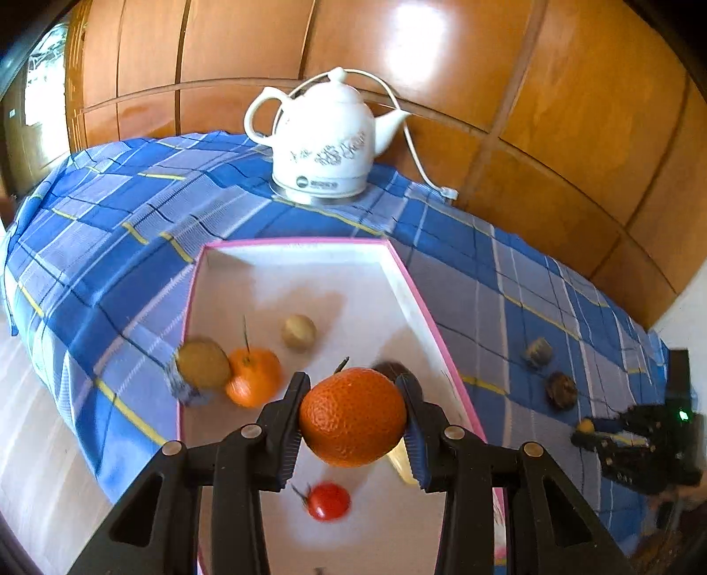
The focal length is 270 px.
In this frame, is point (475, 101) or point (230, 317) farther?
point (475, 101)

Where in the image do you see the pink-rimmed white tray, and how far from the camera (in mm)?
(309, 274), 260 mm

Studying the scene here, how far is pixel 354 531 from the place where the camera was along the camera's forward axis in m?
0.127

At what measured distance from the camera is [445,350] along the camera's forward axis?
0.657ft

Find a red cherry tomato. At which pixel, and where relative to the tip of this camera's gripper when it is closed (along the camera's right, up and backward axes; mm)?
(328, 501), offset (-12, -70, 10)

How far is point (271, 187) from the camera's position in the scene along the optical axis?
0.371 metres

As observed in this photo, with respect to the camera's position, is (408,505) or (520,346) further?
(520,346)

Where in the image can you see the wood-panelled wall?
(530, 89)

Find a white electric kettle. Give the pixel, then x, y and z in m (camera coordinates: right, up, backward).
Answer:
(325,144), at (-0.033, 0.206, -0.296)

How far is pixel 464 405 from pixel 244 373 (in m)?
0.150

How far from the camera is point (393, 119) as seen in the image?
0.314 metres

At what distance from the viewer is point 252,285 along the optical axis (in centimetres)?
23.7

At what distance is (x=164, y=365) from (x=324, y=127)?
314 mm

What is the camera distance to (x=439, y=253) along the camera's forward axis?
0.338m

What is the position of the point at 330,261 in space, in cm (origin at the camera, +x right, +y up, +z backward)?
(-2.1, 4.8, -27.3)

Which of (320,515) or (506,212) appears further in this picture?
(506,212)

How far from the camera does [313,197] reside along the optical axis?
0.354m

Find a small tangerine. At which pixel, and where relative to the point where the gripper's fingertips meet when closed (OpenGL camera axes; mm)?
[253,376], offset (-58, -6, -20)

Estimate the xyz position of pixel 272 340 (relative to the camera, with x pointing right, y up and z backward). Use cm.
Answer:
(-6.2, -2.5, -20.7)

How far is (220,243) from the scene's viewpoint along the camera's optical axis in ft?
0.754

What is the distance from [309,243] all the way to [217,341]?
126 mm

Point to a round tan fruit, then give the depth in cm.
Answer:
(299, 332), 19.3 cm
